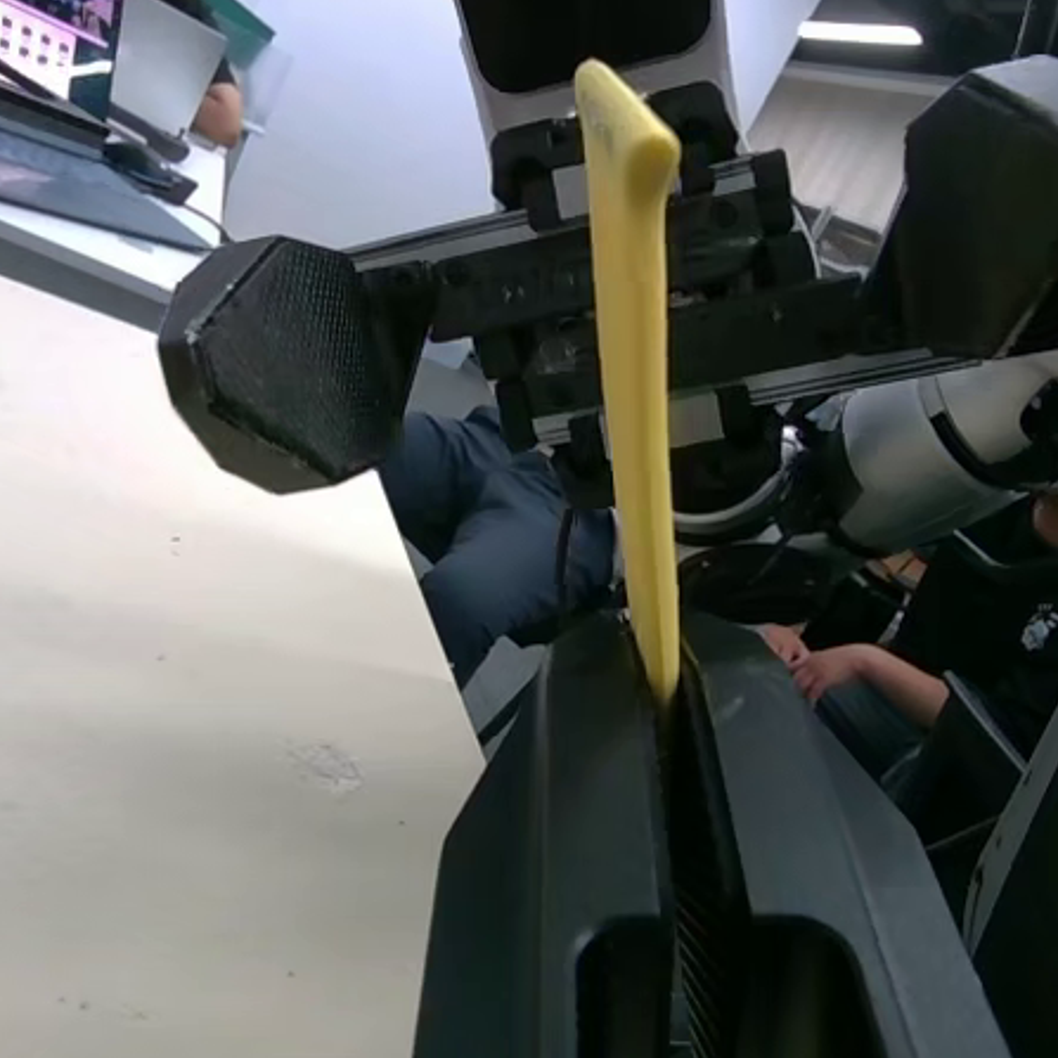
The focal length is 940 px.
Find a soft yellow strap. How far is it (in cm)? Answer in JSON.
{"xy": [630, 145], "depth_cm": 6.0}
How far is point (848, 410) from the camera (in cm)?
31.8
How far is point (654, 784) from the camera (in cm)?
6.4
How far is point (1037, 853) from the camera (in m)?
0.225
